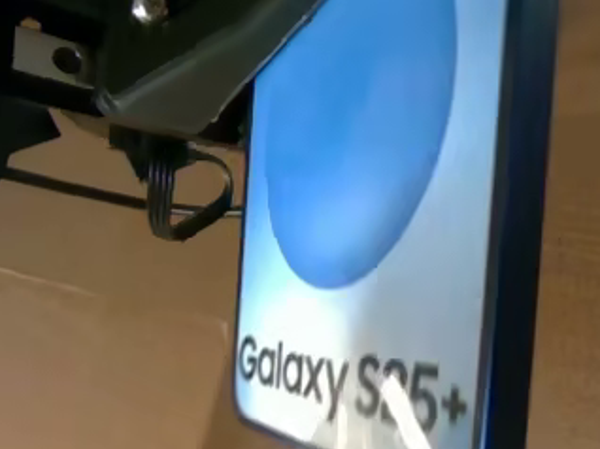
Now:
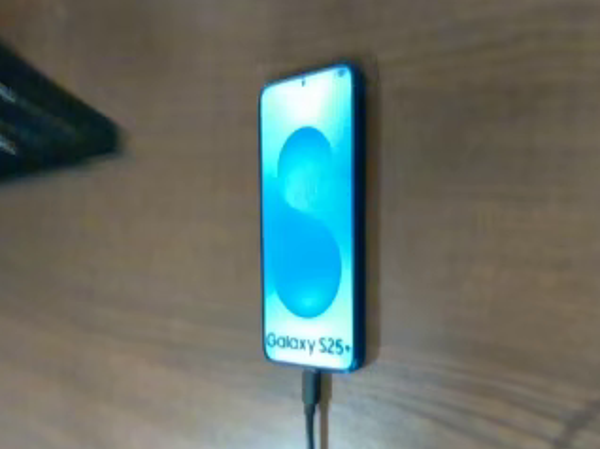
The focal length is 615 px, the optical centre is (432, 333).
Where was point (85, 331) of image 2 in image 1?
hidden
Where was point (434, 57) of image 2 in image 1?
out of view
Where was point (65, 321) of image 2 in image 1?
hidden
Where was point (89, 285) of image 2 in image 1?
hidden
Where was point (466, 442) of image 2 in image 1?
out of view
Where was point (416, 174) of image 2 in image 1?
out of view
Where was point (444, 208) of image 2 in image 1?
out of view
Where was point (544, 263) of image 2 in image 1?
out of view
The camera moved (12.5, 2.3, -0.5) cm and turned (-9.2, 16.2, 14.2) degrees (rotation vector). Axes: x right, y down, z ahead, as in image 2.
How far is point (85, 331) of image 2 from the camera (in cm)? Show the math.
Match in image 1: hidden, so can't triangulate
Depth ~ 51.1 cm
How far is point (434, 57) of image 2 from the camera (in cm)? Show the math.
Match in image 1: out of view, so can't triangulate
Depth ~ 29.5 cm
